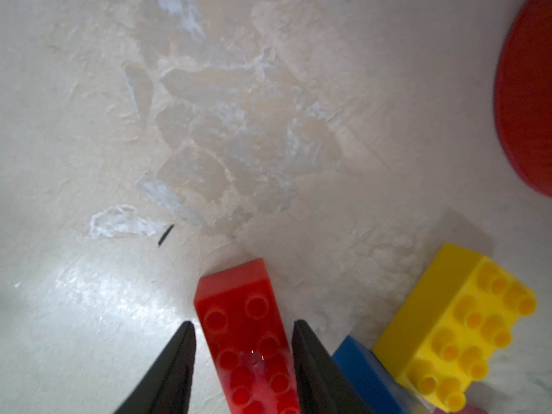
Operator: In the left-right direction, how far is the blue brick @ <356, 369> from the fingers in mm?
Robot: Right by 51 mm
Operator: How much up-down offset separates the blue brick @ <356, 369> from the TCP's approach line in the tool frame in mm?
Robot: Down by 22 mm
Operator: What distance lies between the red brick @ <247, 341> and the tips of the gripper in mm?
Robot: 6 mm
